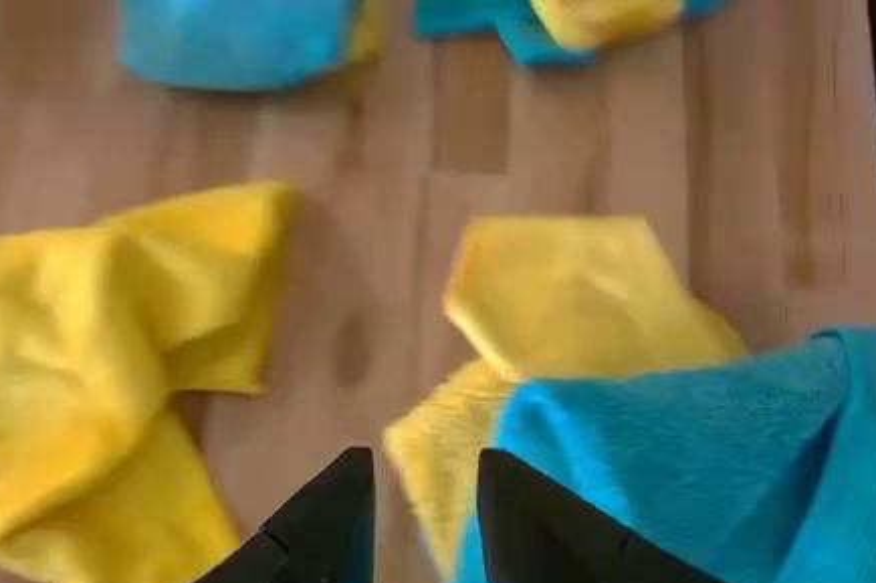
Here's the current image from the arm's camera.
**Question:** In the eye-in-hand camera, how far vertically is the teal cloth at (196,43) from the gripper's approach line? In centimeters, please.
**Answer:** 10 up

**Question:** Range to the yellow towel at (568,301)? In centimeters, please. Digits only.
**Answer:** 26

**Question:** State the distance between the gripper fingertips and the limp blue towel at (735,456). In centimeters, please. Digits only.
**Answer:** 14

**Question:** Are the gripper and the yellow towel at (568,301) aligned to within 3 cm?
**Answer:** no

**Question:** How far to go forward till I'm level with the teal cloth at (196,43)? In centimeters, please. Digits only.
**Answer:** 27

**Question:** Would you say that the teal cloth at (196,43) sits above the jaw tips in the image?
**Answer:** yes

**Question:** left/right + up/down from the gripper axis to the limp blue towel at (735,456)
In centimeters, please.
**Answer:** 10 right / 4 down

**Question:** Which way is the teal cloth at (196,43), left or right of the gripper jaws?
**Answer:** left

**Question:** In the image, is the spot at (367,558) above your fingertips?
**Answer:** no

